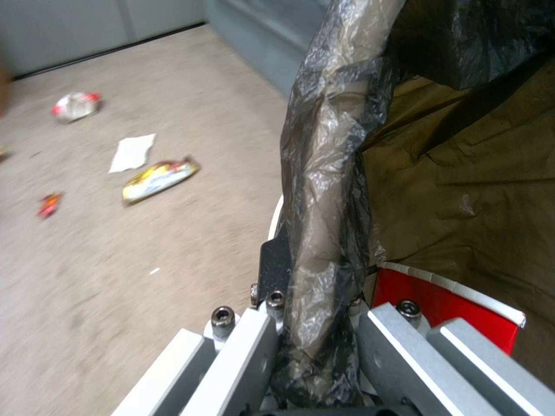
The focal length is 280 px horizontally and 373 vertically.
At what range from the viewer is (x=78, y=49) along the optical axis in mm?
1223

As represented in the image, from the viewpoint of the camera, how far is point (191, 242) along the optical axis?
2.124 feet

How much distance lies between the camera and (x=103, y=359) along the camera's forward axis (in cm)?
49.4

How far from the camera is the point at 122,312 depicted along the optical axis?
547mm

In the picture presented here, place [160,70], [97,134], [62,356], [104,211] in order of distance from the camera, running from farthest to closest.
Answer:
[160,70] → [97,134] → [104,211] → [62,356]

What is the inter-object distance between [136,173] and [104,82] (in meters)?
0.502

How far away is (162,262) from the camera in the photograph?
61.6 cm

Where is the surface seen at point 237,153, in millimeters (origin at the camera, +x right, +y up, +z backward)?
(-116, 128, -833)

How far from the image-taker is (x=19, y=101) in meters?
1.009

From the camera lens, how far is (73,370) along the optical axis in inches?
19.02

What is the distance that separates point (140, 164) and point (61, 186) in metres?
0.203

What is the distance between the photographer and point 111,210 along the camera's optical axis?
698 millimetres

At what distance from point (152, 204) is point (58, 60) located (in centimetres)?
90.8

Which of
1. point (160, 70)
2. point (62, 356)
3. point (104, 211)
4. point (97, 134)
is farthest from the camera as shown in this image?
point (160, 70)

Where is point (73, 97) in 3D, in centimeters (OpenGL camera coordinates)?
(-72.4, 30.8, -99.5)

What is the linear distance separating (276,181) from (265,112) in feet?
0.845

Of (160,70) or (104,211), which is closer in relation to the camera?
(104,211)

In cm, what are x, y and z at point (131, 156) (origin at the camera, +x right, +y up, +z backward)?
(-42.9, 12.4, -83.0)

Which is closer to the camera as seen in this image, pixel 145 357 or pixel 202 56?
pixel 145 357

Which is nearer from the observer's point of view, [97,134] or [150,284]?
[150,284]

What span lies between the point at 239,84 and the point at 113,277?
66.2 cm

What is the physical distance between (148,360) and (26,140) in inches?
30.02

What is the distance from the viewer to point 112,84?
3.541 feet
